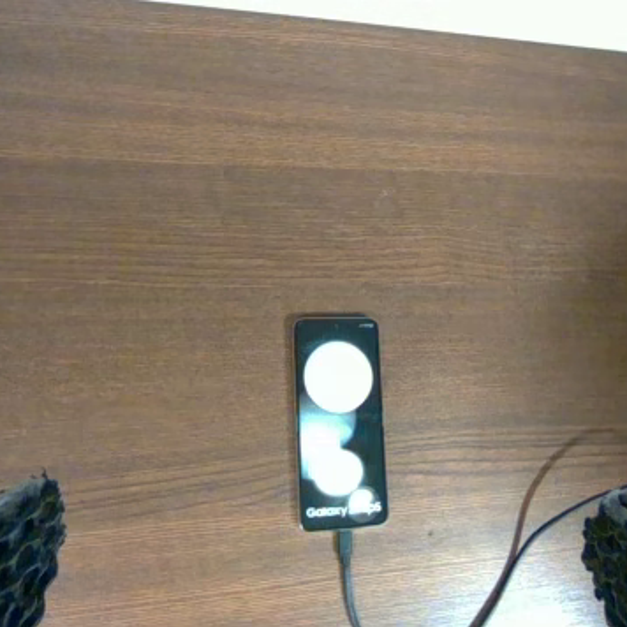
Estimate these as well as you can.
Ignore everything else; how wide is the phone at (342,469) (cm)? A rough figure will do. 7 cm
Need to know how long the phone at (342,469) is before moving on. (Unit: cm) A rough figure will do. 16 cm
